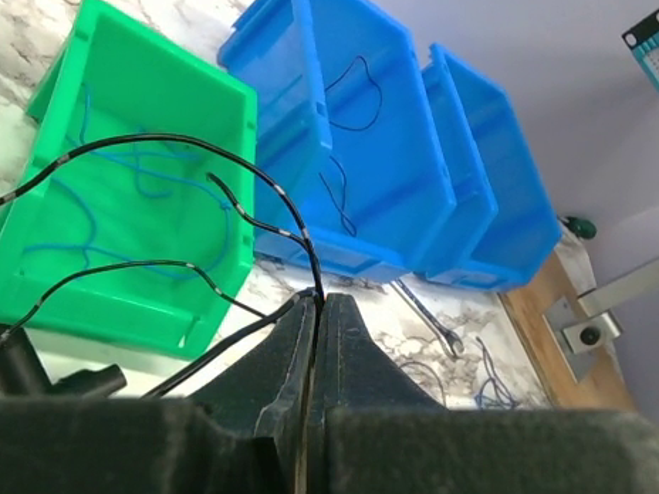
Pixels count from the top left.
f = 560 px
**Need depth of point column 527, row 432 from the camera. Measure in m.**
About 0.032m

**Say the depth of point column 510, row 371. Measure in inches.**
About 24.7in

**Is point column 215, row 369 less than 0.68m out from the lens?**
Yes

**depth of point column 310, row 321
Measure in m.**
About 0.118m

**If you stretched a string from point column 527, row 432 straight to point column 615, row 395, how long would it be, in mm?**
About 869mm

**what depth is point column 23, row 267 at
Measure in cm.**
About 30.6cm

